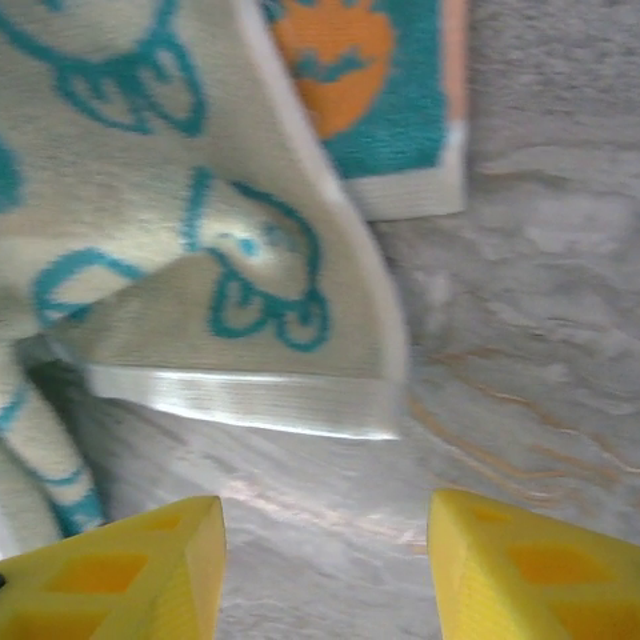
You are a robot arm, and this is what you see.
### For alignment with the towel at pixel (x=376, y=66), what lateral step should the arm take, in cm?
My estimate is 1.4 cm right.

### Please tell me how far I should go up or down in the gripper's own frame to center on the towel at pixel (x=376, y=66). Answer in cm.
The gripper should go 7.4 cm up.

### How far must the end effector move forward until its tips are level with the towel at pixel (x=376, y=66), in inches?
Close to 3.4 in.

